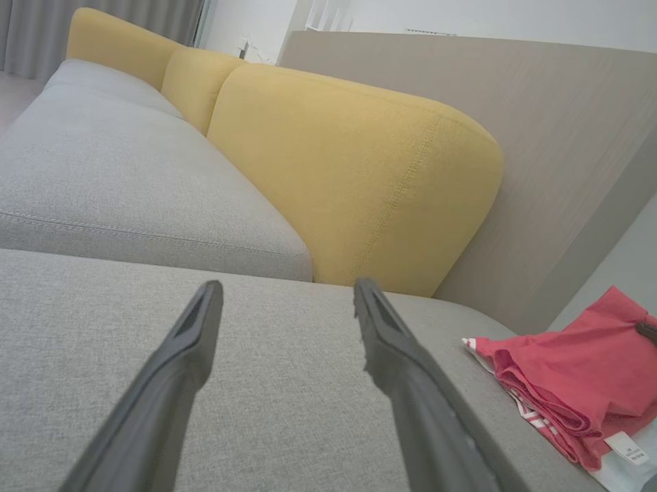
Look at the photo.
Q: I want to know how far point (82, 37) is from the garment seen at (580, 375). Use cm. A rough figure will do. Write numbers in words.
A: Two hundred ninety-one centimetres
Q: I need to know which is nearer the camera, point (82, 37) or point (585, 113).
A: Point (585, 113)
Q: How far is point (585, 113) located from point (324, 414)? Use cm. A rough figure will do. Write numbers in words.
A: Seventy-six centimetres
